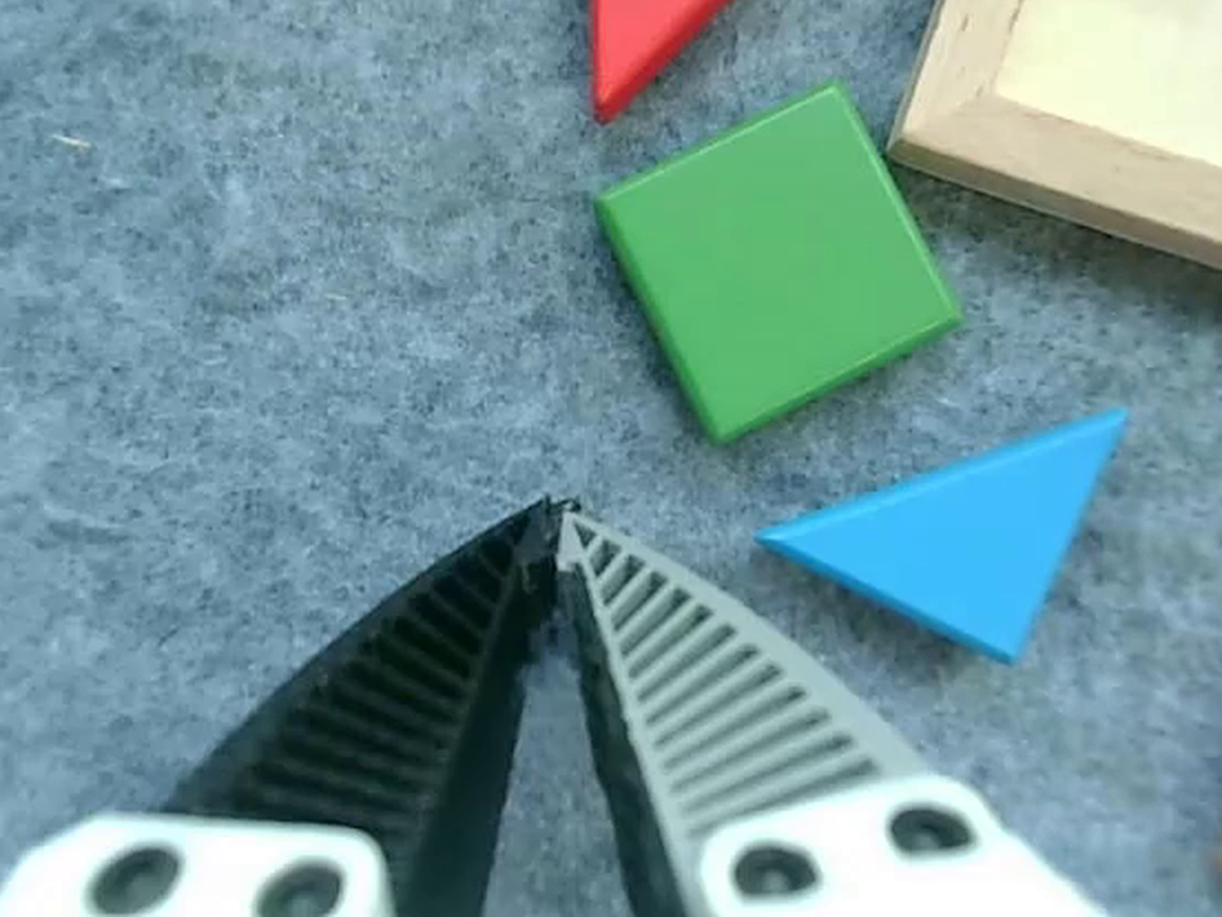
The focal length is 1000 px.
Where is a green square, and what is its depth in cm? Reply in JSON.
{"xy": [775, 258], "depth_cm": 12.6}
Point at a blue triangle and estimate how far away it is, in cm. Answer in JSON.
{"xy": [961, 545], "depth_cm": 12.3}
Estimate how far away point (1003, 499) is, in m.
0.123
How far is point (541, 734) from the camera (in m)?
0.133
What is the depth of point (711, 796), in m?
0.081
